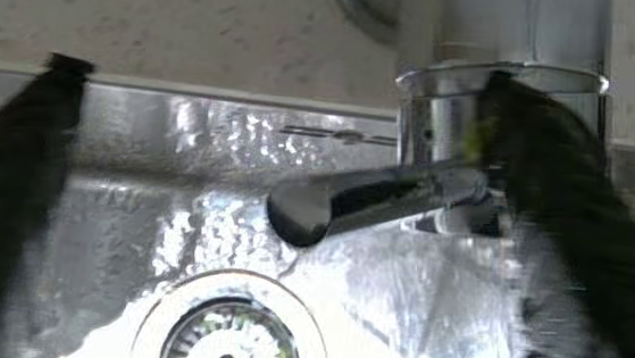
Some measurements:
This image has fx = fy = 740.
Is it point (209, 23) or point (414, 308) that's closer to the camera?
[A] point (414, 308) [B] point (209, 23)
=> [B]
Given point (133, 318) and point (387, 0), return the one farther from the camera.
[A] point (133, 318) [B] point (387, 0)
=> [A]
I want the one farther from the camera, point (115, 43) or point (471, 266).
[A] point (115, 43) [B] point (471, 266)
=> [B]
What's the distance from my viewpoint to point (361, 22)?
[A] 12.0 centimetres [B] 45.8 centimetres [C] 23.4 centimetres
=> [C]
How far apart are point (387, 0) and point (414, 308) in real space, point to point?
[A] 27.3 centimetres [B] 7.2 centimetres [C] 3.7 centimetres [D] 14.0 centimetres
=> [A]
